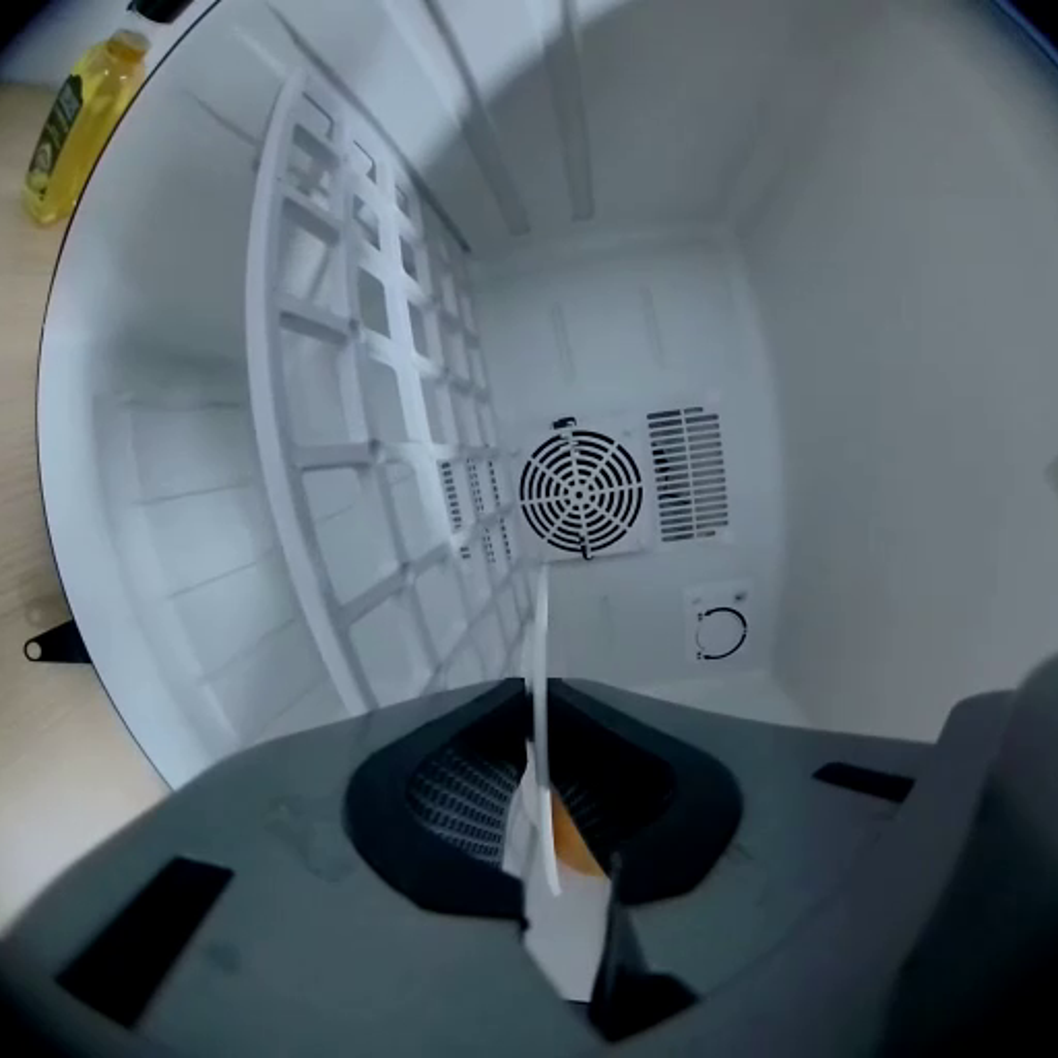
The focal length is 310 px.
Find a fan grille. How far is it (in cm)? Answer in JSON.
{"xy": [583, 490], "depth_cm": 19.5}
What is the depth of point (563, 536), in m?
0.20
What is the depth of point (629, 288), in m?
0.17
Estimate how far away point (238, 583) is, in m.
0.18
